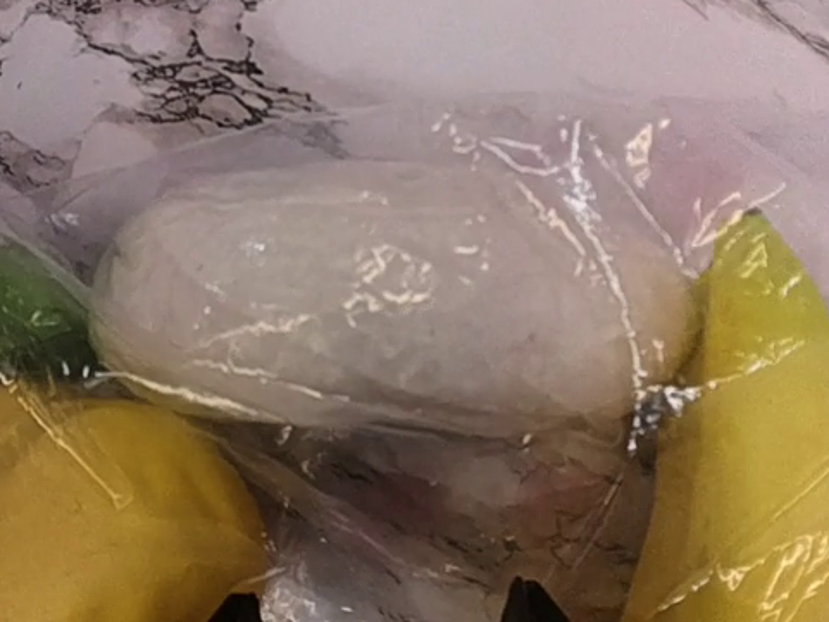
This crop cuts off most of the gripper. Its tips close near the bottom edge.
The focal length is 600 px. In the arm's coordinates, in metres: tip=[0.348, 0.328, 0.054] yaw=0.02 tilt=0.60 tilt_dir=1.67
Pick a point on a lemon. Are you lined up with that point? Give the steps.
Lemon: at (104, 528)
Going straight down, the gripper lands at: (388, 553)
Error right in the picture ~ -0.050 m
Error up in the picture ~ 0.013 m
Picture right, in the arm's axes = (cos(yaw), sin(yaw)) = (cos(0.02), sin(0.02)) = (1.000, 0.020)
Picture up, in the arm's axes = (-sin(yaw), cos(yaw)) = (-0.020, 1.000)
Move = error right * picture right + error up * picture up = -0.050 * (1.000, 0.020) + 0.013 * (-0.020, 1.000) = (-0.050, 0.012) m
New position = tip + move = (0.348, 0.328) + (-0.050, 0.012) = (0.298, 0.340) m
Length of the move = sqrt((-0.050)**2 + 0.012**2) = 0.051 m
Lined up (within 0.02 m)? 0.051 >= 0.02, so no
